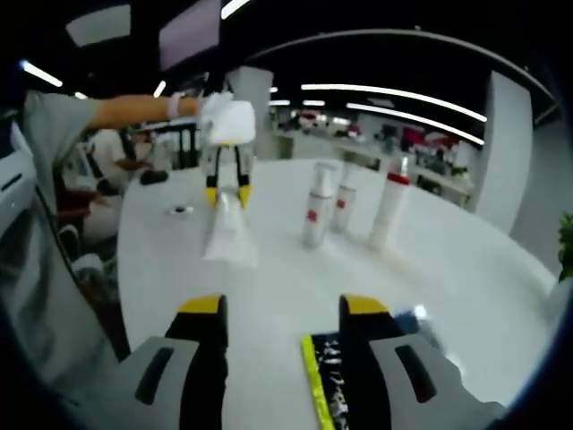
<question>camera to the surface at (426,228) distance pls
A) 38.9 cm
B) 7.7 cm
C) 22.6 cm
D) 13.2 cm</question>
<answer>A</answer>
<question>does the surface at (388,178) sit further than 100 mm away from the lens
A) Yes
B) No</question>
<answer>A</answer>
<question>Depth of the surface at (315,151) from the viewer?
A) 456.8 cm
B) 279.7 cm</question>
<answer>B</answer>
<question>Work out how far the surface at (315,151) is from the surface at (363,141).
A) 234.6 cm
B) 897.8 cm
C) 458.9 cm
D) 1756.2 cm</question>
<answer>A</answer>
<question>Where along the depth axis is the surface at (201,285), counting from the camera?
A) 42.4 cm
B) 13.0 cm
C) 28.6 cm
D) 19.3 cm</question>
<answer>D</answer>
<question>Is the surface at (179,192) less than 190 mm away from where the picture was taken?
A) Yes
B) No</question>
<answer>B</answer>
